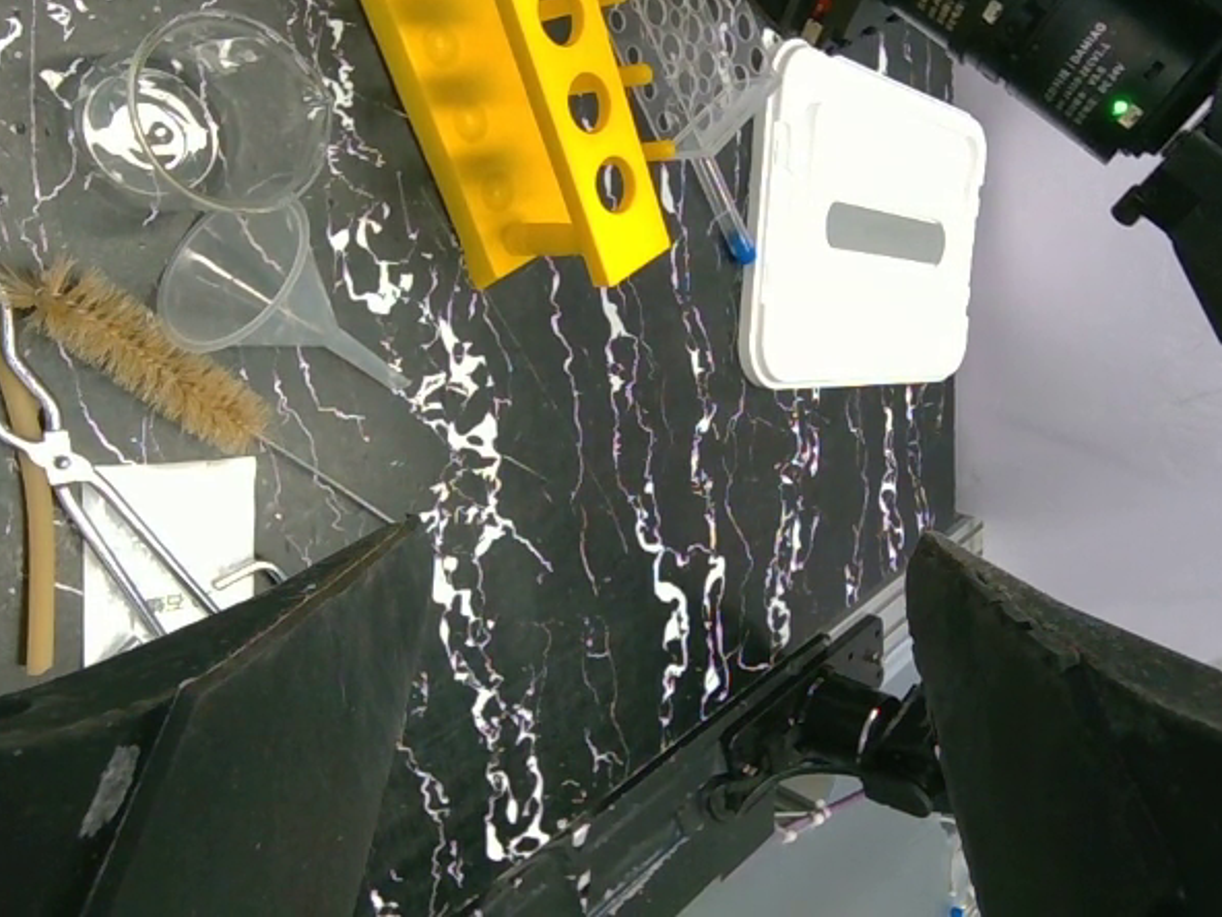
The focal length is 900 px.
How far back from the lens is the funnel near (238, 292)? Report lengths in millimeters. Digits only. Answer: 333
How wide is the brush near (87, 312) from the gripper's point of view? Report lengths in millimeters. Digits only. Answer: 24
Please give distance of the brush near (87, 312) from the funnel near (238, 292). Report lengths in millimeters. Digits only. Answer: 57
